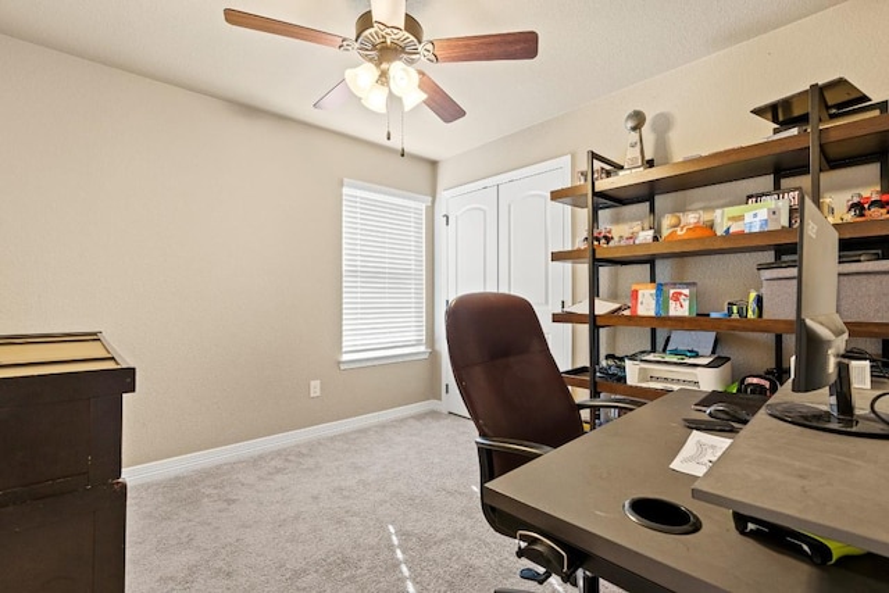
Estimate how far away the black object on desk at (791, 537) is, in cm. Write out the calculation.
Edges: (731, 515), (864, 554)
Physical size ≈ 19.9 cm
Size in the image = √((864 - 731)² + (554 - 515)²) = 139 px
Focal length ≈ 420 px
Distance = focal length · physical size / size in the image = 420 · 19.9 / 139 = 60.1 cm
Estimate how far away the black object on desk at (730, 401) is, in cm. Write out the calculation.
Edges: (698, 400), (762, 406)
Physical size ≈ 21.7 cm
Size in the image = √((762 - 698)² + (406 - 400)²) = 64 px
Distance = focal length · physical size / size in the image = 420 · 21.7 / 64 = 142.4 cm
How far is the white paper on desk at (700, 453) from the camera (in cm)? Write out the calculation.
Edges: (669, 466), (732, 439)
Physical size ≈ 16.0 cm
Size in the image = √((732 - 669)² + (466 - 439)²) = 69 px
Distance = focal length · physical size / size in the image = 420 · 16.0 / 69 = 97.4 cm
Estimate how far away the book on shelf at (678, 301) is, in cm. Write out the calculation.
Edges: (656, 299), (696, 299)
Physical size ≈ 22.3 cm
Size in the image = 696 - 656 = 40 px
Distance = focal length · physical size / size in the image = 420 · 22.3 / 40 = 234.2 cm
